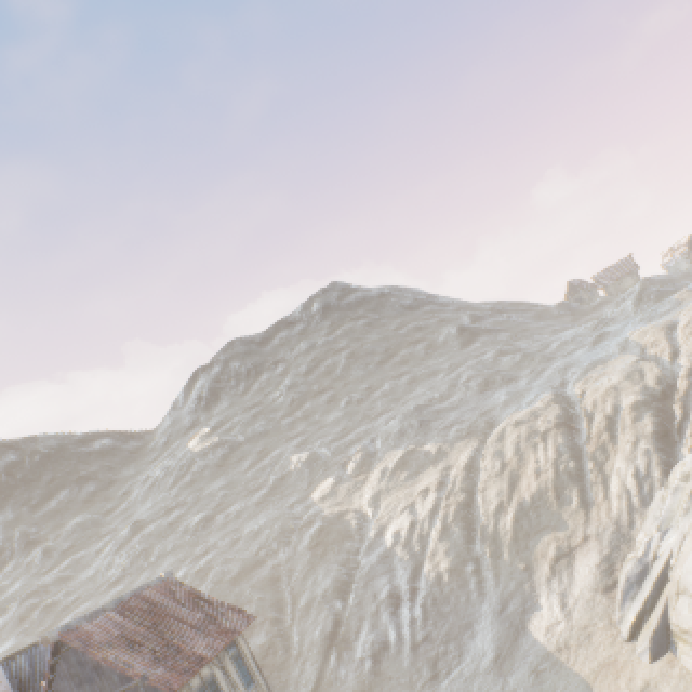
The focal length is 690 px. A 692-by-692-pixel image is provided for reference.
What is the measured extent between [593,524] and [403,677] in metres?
15.3

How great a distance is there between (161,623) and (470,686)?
21.7 m

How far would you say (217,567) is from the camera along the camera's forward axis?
6479cm

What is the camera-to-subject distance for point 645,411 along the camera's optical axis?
47.1 m

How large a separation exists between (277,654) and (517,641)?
19.0 m

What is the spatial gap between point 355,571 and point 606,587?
22892 mm

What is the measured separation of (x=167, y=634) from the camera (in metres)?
22.4

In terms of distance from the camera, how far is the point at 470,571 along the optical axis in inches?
1800

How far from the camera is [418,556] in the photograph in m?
50.7

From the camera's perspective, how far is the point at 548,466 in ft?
165

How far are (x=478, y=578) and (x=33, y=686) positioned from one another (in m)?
30.0

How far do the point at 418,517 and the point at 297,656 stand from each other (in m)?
14.9

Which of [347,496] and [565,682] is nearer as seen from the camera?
[565,682]

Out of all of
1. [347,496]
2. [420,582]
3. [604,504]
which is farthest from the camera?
[347,496]

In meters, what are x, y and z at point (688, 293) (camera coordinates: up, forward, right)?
(5.27, 69.56, 35.89)

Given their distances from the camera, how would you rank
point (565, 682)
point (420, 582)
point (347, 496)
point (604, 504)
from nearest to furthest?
point (565, 682) < point (604, 504) < point (420, 582) < point (347, 496)

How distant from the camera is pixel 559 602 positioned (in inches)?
1519

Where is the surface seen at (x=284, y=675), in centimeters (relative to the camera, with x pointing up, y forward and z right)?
(-2287, 4640, -407)

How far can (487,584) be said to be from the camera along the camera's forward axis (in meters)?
44.0

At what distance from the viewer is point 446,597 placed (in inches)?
1754

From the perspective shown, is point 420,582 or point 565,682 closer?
point 565,682

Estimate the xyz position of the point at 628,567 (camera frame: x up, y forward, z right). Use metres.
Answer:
(-12.41, 36.17, 15.77)
